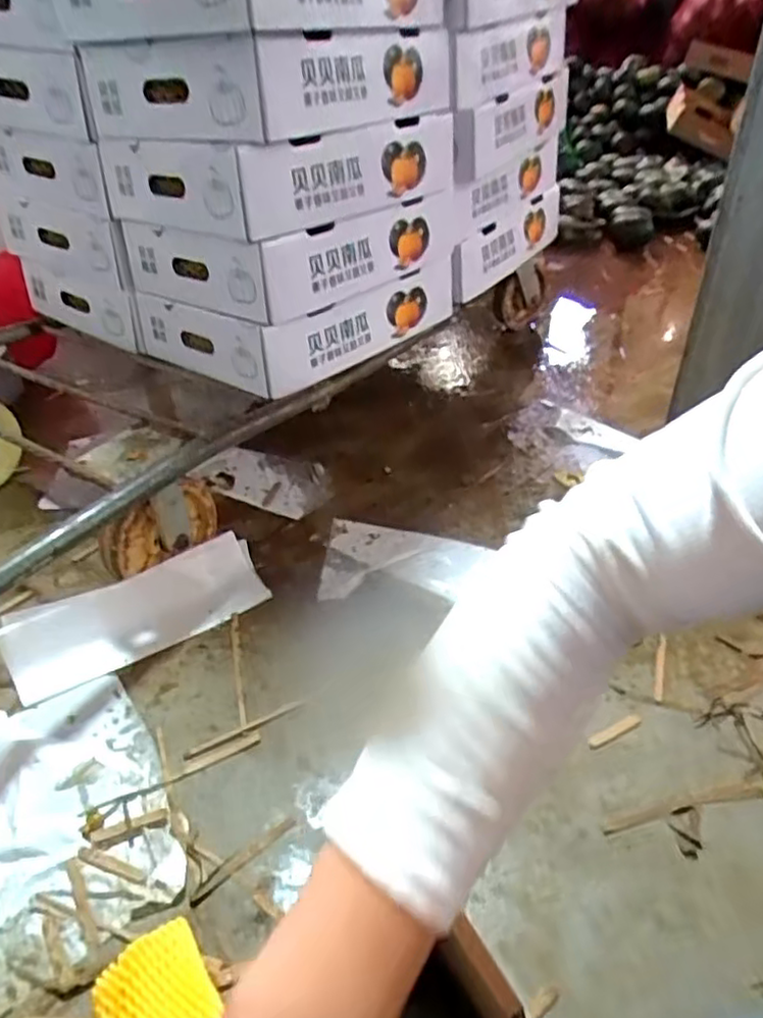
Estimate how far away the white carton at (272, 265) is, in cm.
87.6
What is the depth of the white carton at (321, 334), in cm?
91.9
